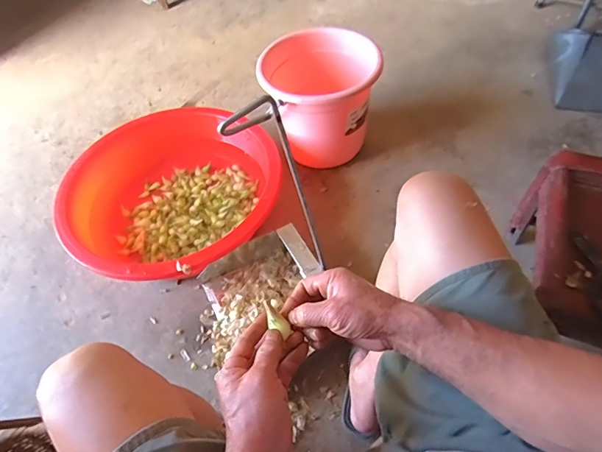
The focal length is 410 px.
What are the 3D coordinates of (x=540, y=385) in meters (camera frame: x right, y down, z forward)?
(0.200, 0.133, 0.345)

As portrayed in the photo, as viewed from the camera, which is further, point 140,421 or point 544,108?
point 544,108

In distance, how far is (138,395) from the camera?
42.4cm

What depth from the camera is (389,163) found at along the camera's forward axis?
49.11 inches

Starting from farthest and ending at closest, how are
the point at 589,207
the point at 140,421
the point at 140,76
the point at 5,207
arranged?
the point at 140,76
the point at 5,207
the point at 589,207
the point at 140,421

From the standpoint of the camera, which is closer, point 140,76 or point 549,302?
point 549,302

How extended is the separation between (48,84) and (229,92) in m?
0.700

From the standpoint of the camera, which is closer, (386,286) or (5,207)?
(386,286)

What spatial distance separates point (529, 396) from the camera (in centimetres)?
34.8

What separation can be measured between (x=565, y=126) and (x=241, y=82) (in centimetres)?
108.7

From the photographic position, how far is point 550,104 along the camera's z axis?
1345 millimetres

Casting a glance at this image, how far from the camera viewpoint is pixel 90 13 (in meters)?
1.920

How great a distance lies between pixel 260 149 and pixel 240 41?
0.848 meters

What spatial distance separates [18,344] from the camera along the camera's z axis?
95.5 cm

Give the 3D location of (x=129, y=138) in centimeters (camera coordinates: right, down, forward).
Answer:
(-47.3, -24.1, 114.3)

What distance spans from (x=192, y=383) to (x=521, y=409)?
0.703m

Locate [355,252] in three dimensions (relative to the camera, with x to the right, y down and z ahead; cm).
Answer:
(13.9, 6.8, 104.5)

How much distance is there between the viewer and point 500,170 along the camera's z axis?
1203mm

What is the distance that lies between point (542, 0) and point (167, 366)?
6.984 ft

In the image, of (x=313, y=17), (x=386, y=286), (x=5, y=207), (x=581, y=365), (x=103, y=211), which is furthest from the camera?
(x=313, y=17)

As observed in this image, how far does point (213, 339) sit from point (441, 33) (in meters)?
1.563

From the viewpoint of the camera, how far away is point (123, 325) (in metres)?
0.964

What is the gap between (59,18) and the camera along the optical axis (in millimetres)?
1906
